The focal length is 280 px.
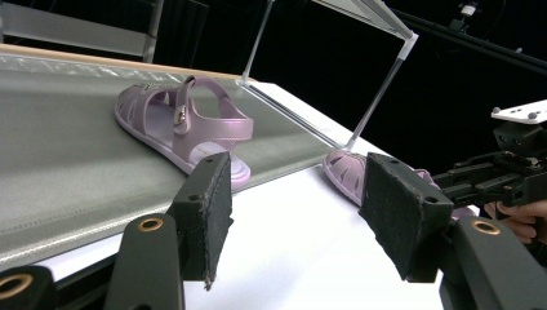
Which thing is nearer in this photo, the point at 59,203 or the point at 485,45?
the point at 59,203

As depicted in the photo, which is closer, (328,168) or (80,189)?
(80,189)

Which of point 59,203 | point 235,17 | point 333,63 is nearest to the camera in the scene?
point 59,203

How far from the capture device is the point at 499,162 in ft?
1.042

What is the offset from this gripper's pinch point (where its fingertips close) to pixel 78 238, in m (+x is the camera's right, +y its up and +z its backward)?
(-0.123, -0.041, -0.048)

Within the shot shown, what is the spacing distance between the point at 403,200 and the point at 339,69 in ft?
4.437

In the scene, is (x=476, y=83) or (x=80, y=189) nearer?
(x=80, y=189)

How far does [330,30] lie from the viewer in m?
1.345

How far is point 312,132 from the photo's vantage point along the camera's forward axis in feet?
1.603

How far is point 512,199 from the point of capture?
0.267 metres

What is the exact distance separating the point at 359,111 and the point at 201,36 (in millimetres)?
1164

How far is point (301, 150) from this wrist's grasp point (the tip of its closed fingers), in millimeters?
287

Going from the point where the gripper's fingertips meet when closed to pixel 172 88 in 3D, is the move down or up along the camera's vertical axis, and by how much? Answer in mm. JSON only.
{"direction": "up", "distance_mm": 75}

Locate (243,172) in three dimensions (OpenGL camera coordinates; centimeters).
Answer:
(-2.7, -1.5, -25.2)

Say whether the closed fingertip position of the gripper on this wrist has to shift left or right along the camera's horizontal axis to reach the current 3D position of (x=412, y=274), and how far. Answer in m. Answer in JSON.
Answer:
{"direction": "right", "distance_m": 0.029}

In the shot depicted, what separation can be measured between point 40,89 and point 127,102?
0.089 metres

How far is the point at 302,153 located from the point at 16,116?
30.3cm

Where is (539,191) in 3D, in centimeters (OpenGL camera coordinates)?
(25.9, -3.5, -27.1)

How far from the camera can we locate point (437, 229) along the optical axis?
0.234 ft

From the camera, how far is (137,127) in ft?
0.849

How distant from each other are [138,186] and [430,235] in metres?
0.206

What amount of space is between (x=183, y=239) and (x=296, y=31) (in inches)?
61.98

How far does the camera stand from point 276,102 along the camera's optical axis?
0.539 m

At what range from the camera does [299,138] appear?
1.419 feet

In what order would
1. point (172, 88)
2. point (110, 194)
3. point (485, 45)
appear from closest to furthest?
1. point (110, 194)
2. point (172, 88)
3. point (485, 45)

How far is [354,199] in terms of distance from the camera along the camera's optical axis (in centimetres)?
32.6

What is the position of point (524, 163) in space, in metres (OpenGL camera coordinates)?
(0.268, -0.009, -0.296)
